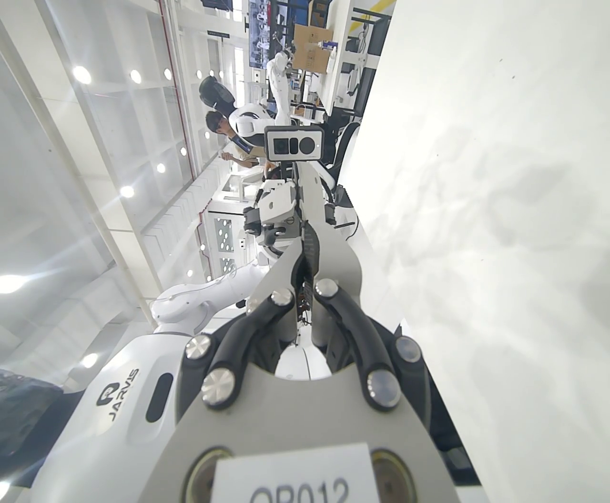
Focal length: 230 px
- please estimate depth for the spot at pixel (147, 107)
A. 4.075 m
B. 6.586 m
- A. 4.075 m
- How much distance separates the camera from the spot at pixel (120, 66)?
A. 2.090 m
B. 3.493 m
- B. 3.493 m
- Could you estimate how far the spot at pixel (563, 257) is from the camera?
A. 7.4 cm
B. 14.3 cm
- B. 14.3 cm
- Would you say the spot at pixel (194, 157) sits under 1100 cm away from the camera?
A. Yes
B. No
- A. Yes
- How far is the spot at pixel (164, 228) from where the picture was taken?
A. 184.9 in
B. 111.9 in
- A. 184.9 in
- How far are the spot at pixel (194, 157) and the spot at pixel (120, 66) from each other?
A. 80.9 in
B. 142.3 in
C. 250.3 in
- A. 80.9 in
